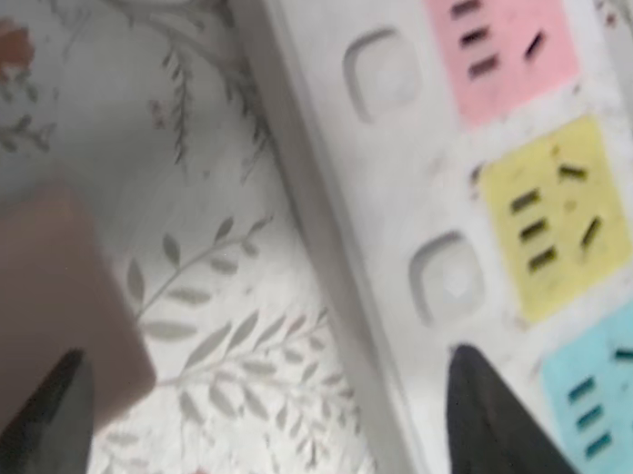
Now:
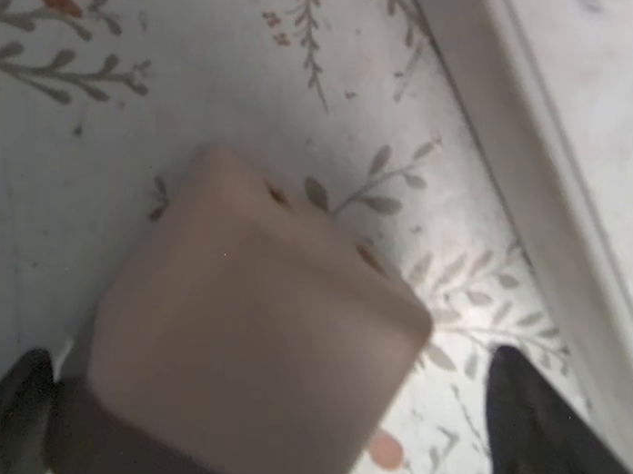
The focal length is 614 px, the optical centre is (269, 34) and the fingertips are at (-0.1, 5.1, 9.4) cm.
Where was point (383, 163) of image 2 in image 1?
[226, 231]
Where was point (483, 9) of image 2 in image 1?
[295, 109]
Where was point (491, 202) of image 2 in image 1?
[308, 275]
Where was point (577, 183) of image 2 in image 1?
[351, 241]
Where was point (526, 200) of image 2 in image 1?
[327, 267]
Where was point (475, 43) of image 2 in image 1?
[293, 137]
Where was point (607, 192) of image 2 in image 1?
[369, 248]
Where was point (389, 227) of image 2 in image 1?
[226, 285]
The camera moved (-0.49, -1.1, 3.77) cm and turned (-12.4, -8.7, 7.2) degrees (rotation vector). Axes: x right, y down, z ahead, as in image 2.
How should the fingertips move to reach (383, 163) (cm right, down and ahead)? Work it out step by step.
Same point in image 1: (226, 231)
Lens distortion: small, but non-square pixels can throw off triangulation
Depth by eye ≈ 11.1 cm
Right of the camera = (x - centre x) · depth / focal length = (383 - 269) · 11.1 / 614 = 2.1 cm
Down from the camera = (y - centre y) · depth / focal length = (163 - 34) · 11.1 / 614 = 2.3 cm
From the fingertips = (right, down, depth) - fingertips = (2.1, 2.3, 11.1) - (-0.1, 5.1, 9.4) = (2.2, -2.8, 1.7) cm
Is that point where the fingertips would close? no
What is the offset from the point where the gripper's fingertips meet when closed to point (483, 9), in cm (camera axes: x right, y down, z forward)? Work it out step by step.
Same point in image 1: (295, 109)
Lens distortion: small
Corrected for the turn = (295, 109) rotated by (12.4, 8.7, -7.2) degrees = (391, -34)
Parallax in x = 391 - 483 = -92 px
Pixels from centre = 391 - 269 = 122 px
Depth = (focal length · move right - pixels from centre · move ahead) / parallax = (614 · (-0.49) - 122 · 3.77) / (-92) = (-300.86 - 459.94) / (-92) = -760.8 / (-92) = 8.3 cm
Right of the camera = (x - centre x) · depth / focal length = (483 - 269) · 8.3 / 614 = 2.9 cm
Down from the camera = (y - centre y) · depth / focal length = (9 - 34) · 8.3 / 614 = -0.3 cm
From the fingertips = (right, down, depth) - fingertips = (2.9, -0.3, 8.3) - (-0.1, 5.1, 9.4) = (3.0, -5.4, -1.1) cm
Is that point where the fingertips would close? no
